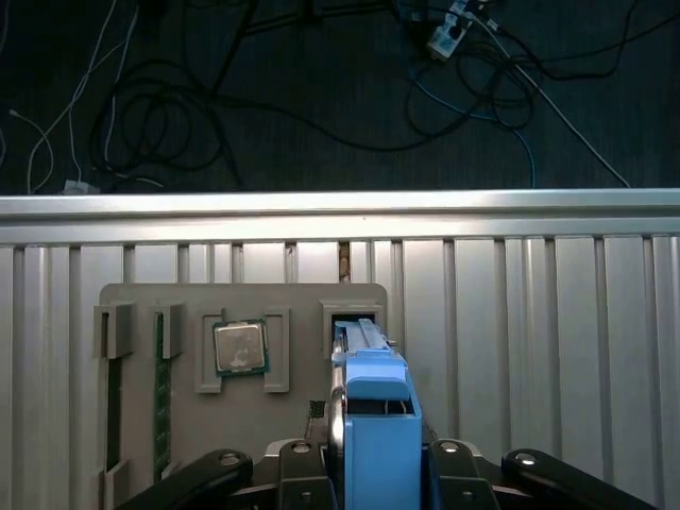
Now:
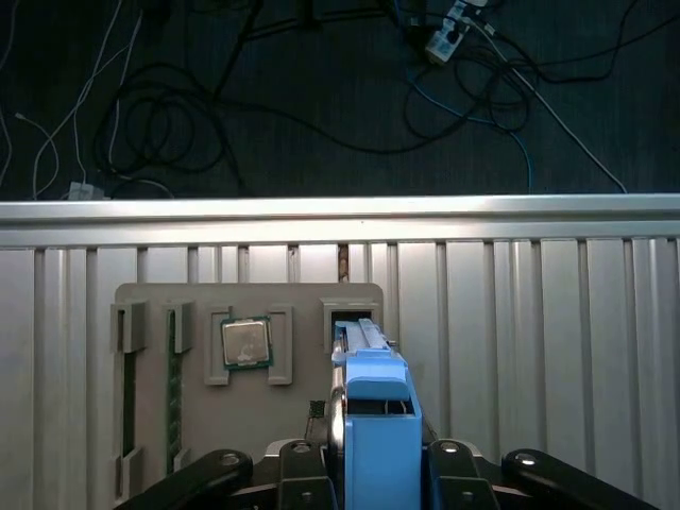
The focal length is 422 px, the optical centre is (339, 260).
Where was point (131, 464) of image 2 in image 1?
[115, 479]
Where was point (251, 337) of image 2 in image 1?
[245, 341]
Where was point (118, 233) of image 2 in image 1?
[103, 230]
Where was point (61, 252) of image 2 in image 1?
[42, 250]
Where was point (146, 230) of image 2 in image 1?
[133, 226]
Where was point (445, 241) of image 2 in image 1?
[453, 239]
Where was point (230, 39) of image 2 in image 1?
[228, 35]
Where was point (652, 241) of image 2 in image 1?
[674, 239]
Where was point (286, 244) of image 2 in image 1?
[283, 242]
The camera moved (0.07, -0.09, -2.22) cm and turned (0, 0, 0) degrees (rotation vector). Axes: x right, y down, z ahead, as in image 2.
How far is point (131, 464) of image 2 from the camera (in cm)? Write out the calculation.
In image 1: (115, 479)
Lens distortion: small
Without the rotation = (115, 479) rotated by (0, 0, 0) degrees = (115, 479)
Disparity in x = 115 − 131 = -16 px
Pixels from centre = 115 − 339 = -224 px
Depth = (focal length × move right − pixels from centre × move ahead) / disparity = (422 × 0.07 − (-224) × (-2.22)) / (-16) = (29.54 − 497.28) / (-16) = -467.74 / (-16) = 29.2 cm
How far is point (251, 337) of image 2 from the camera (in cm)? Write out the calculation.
In image 1: (245, 341)
Lens distortion: small
Without the rotation = (245, 341) rotated by (0, 0, 0) degrees = (245, 341)
Disparity in x = 245 − 251 = -6 px, too small to triangulate
Estimated depth ≈ 31.2 cm
